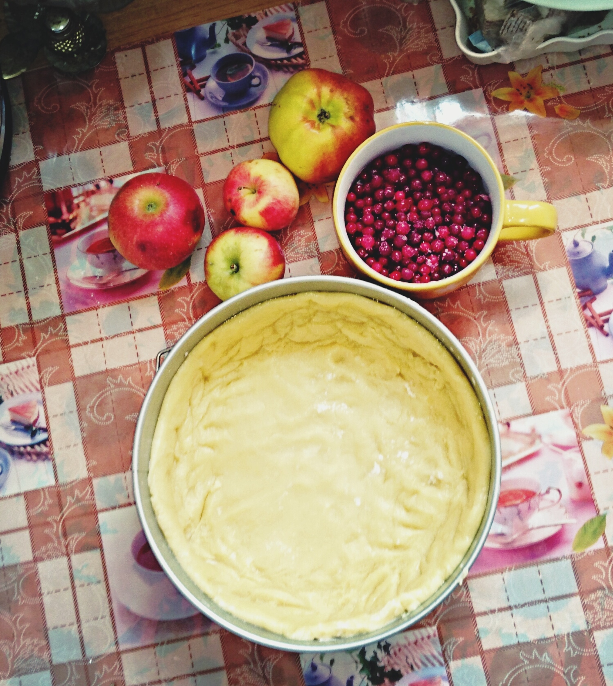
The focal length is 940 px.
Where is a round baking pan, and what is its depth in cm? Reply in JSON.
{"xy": [151, 422], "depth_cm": 59.4}
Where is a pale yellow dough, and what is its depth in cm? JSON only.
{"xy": [319, 466], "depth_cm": 64.5}
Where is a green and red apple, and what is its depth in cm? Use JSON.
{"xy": [319, 123], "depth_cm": 63.4}
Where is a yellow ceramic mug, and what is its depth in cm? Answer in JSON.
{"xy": [478, 158], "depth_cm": 62.3}
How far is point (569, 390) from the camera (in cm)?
65.5
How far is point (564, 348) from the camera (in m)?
0.657
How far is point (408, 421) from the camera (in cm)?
64.1
